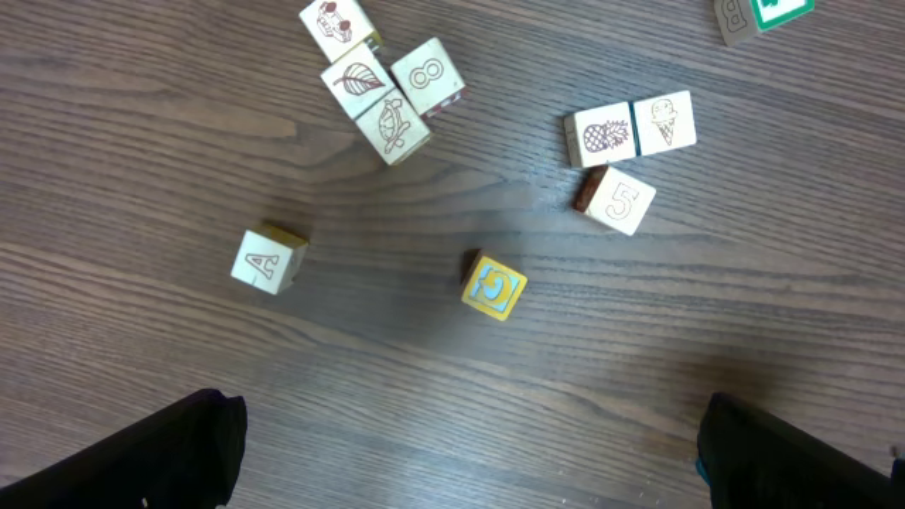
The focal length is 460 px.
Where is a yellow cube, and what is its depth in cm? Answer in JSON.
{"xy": [494, 283], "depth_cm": 26.5}
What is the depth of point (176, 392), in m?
0.316
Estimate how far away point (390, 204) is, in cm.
28.9
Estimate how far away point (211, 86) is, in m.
0.280
